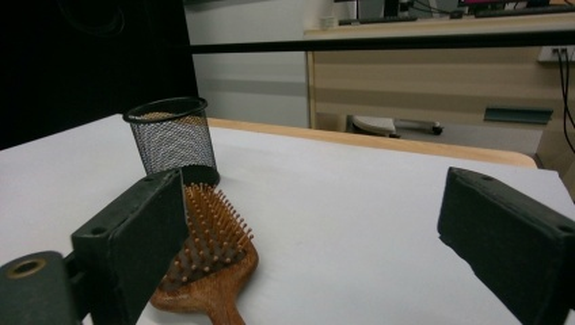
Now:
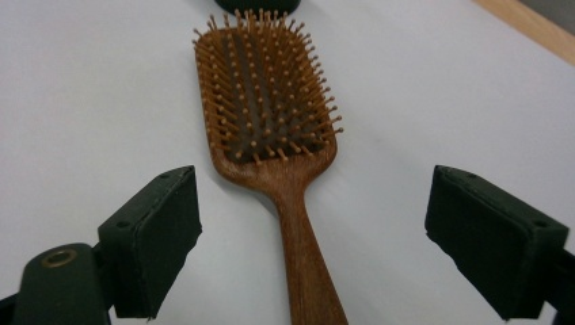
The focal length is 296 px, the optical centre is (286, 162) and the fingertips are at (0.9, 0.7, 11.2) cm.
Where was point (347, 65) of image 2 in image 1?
[262, 205]
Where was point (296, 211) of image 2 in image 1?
[225, 312]
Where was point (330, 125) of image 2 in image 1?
[245, 237]
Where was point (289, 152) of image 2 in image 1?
[214, 268]
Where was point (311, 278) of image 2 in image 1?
out of view
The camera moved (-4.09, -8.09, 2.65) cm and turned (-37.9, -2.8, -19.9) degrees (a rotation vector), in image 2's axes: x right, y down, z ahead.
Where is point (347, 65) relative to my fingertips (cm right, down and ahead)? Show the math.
In image 1: (262, 205)
Lens distortion: small
Without the rotation = (262, 205) rotated by (37.9, 2.8, 19.9) degrees = (298, -12)
Parallax in y = -12 − 65 = -77 px
Pixels from centre = -12 − 162 = -174 px
Depth = (focal length × move down − pixels from centre × move ahead) / parallax = (296 × (-8.09) − (-174) × 2.65) / (-77) = (-2394.64 − (-461.1)) / (-77) = -1933.54 / (-77) = 25.1 cm
Right of the camera = (x − centre x) × depth / focal length = (347 − 286) × 25.1 / 296 = 5.2 cm
Down from the camera = (y − centre y) × depth / focal length = (65 − 162) × 25.1 / 296 = -8.2 cm
From the fingertips = (right, down, depth) − fingertips = (5.2, -8.2, 25.1) − (0.9, 0.7, 11.2) = (4.3, -8.9, 13.9) cm
Between the fingers? no
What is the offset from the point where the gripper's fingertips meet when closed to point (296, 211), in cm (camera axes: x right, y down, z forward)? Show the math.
In image 1: (225, 312)
Lens distortion: small
Without the rotation = (225, 312) rotated by (37.9, 2.8, 19.9) degrees = (234, 83)
Parallax in y = 83 − 211 = -128 px
Pixels from centre = 83 − 162 = -79 px
Depth = (focal length × move down − pixels from centre × move ahead) / parallax = (296 × (-8.09) − (-79) × 2.65) / (-128) = (-2394.64 − (-209.35)) / (-128) = -2185.29 / (-128) = 17.1 cm
Right of the camera = (x − centre x) × depth / focal length = (296 − 286) × 17.1 / 296 = 0.6 cm
Down from the camera = (y − centre y) × depth / focal length = (211 − 162) × 17.1 / 296 = 2.8 cm
From the fingertips = (right, down, depth) − fingertips = (0.6, 2.8, 17.1) − (0.9, 0.7, 11.2) = (-0.3, 2.1, 5.9) cm
Between the fingers? no
